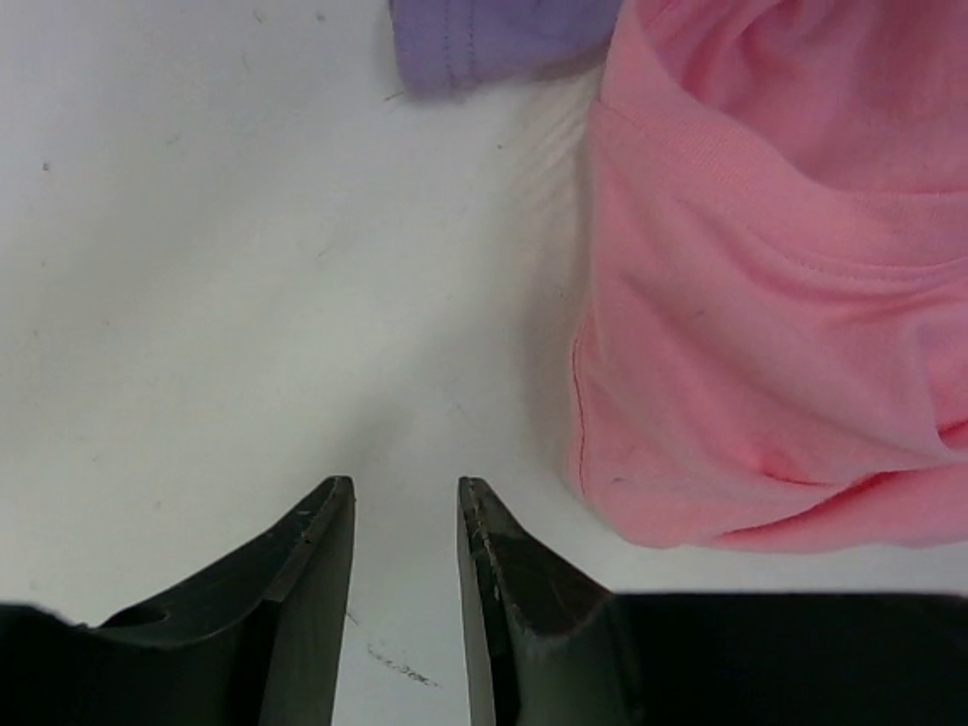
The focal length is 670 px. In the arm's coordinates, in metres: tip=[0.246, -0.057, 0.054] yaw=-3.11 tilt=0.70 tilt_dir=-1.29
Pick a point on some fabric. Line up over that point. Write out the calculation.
Fabric: at (454, 43)
Spot straight below the gripper: (447, 433)
Error right in the image ≈ 0.005 m
Error up in the image ≈ 0.105 m
Image right, in the arm's axes = (cos(yaw), sin(yaw)) = (cos(-3.11), sin(-3.11)) = (-1.000, -0.032)
Image up, in the arm's axes = (-sin(yaw), cos(yaw)) = (0.032, -1.000)
Move = error right × image right + error up × image up = 0.005 × (-1.000, -0.032) + 0.105 × (0.032, -1.000) = (-0.002, -0.105) m
Target = tip + move = (0.246, -0.057) + (-0.002, -0.105) = (0.244, -0.162) m
Length of the move = √((-0.002)² + (-0.105)²) = 0.105 m
Lined up to begin with (within 0.02 m)? 0.105 ≥ 0.02, so no
